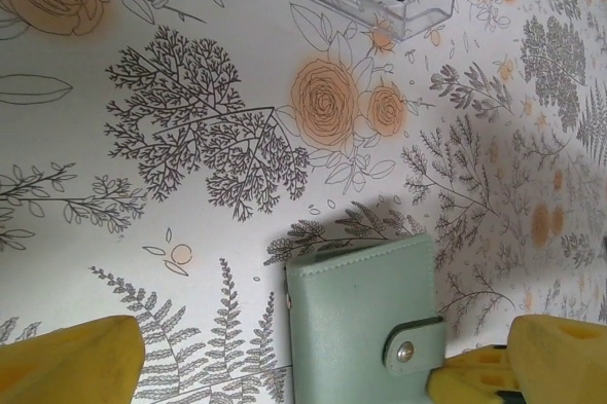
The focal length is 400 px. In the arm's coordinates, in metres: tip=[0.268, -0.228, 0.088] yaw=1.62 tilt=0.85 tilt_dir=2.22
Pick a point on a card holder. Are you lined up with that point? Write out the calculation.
Card holder: at (366, 327)
Where the gripper would land if lowered straight down: (203, 278)
Gap right in the picture: about 0.064 m
Gap up in the picture: about -0.029 m
Picture right, in the arm's axes = (cos(yaw), sin(yaw)) = (cos(1.62), sin(1.62)) = (-0.049, 0.999)
Picture up, in the arm's axes = (-sin(yaw), cos(yaw)) = (-0.999, -0.049)
Move = gap right * picture right + gap up * picture up = 0.064 * (-0.049, 0.999) + (-0.029) * (-0.999, -0.049) = (0.026, 0.065) m
Goal = tip + move = (0.268, -0.228) + (0.026, 0.065) = (0.294, -0.163) m
Length of the move = sqrt(0.026^2 + 0.065^2) = 0.070 m
Lined up (within 0.02 m)? 0.070 >= 0.02, so no
